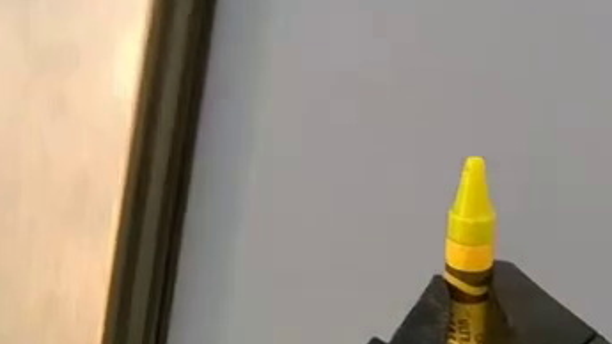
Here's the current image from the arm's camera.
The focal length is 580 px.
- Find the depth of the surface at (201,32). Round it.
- The distance from the camera to the surface at (201,32) is 10 in.
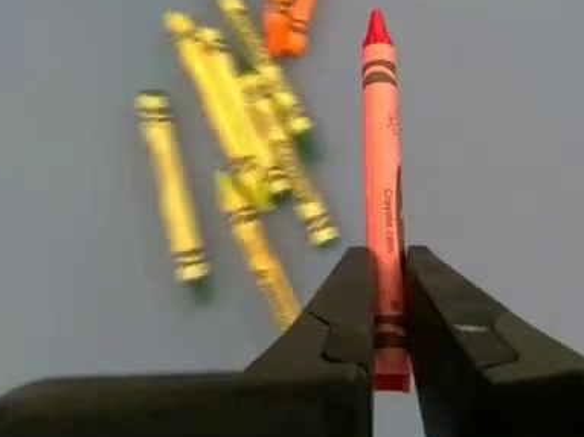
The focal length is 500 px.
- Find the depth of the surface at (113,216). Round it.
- The distance from the camera to the surface at (113,216) is 8 in.
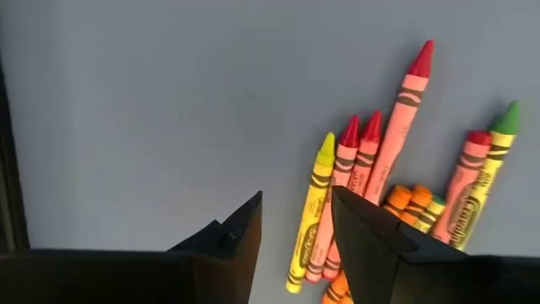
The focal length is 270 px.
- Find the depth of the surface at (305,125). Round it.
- The distance from the camera to the surface at (305,125) is 5 in.
